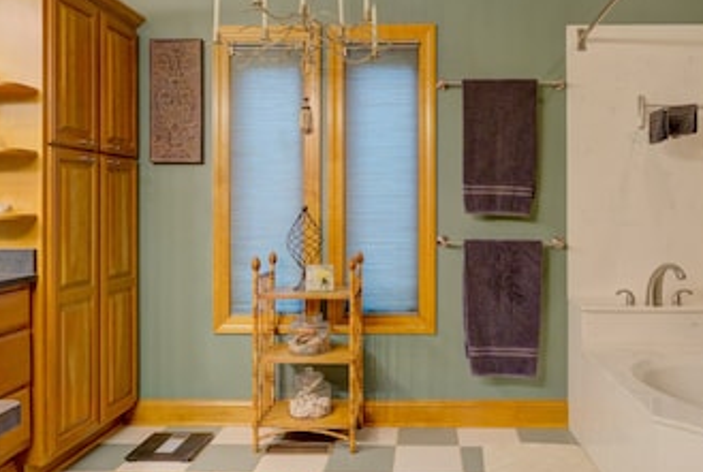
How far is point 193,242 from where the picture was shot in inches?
123

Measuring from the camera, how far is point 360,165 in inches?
118

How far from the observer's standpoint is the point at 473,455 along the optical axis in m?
2.61

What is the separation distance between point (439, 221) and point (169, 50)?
157cm

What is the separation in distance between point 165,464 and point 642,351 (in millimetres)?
2051

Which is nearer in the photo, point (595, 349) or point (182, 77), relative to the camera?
point (595, 349)

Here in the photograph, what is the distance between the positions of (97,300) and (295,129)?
1.17m

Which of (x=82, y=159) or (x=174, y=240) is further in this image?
(x=174, y=240)

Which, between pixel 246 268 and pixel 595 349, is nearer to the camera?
pixel 595 349

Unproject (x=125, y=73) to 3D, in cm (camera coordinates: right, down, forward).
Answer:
(-105, -77, 300)

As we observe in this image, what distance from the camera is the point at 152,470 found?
8.65 ft

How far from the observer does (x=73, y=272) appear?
264 cm

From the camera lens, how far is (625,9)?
9.22 ft

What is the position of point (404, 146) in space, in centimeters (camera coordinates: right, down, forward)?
(27, -44, 296)

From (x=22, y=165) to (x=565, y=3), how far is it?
250cm

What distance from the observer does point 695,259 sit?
278 centimetres

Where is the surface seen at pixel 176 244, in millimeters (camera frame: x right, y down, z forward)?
(-846, 36, 3146)

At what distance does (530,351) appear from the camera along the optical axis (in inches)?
112

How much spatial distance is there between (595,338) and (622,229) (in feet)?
1.91

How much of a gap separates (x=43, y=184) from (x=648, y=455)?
237 centimetres

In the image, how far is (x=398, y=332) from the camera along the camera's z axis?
9.83 feet
